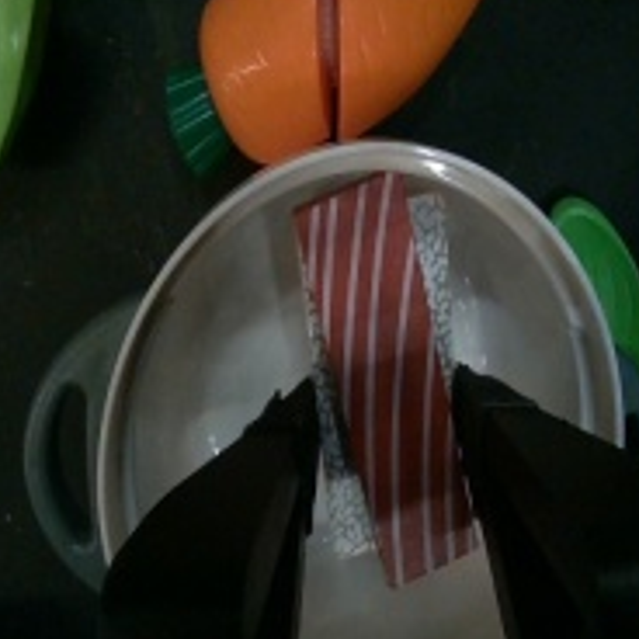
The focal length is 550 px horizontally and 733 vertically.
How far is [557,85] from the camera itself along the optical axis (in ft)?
0.511

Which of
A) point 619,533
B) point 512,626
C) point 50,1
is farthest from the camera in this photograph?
point 50,1

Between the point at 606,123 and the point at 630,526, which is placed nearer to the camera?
the point at 630,526

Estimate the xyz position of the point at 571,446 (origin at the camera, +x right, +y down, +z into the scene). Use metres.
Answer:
(0.045, 0.017, 0.094)

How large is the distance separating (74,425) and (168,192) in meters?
0.058

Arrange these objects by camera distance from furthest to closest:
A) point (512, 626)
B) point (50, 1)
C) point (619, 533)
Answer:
point (50, 1) → point (512, 626) → point (619, 533)

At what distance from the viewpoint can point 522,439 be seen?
0.325 feet

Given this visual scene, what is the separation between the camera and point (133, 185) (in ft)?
0.501

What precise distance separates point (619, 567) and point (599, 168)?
120 millimetres

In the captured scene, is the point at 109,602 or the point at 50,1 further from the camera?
the point at 50,1

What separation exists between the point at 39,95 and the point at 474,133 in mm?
118

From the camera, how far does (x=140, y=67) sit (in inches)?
5.80

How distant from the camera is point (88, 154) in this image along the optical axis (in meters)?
0.150

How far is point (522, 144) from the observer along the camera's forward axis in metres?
0.158

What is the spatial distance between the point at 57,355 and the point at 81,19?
0.068 meters

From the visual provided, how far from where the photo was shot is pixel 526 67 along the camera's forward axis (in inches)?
6.08

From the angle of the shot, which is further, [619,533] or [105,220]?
[105,220]

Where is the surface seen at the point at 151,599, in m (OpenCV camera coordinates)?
(-0.022, 0.027, 0.072)

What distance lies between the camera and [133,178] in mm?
152

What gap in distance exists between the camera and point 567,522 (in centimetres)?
7.7

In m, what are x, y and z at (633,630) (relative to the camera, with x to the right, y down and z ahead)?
(0.041, 0.030, 0.067)

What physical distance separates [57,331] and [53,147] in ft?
0.124

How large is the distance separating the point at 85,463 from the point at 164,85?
3.35 inches
